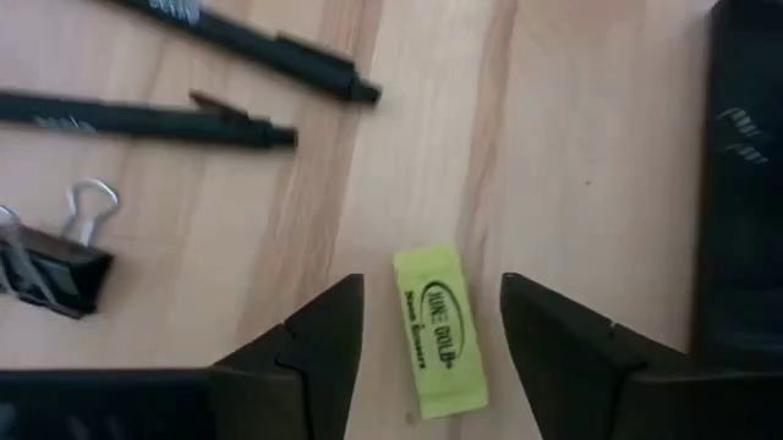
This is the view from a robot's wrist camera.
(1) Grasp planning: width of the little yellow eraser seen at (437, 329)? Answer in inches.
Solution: 0.8 inches
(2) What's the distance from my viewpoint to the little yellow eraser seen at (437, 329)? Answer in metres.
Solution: 0.119 metres
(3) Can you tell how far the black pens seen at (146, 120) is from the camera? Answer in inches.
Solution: 4.8 inches
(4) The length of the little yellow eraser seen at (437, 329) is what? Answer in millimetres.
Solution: 50 millimetres
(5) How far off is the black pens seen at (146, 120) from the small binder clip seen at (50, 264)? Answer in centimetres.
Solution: 4.9 centimetres
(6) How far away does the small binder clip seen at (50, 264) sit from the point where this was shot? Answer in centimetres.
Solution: 10.8 centimetres
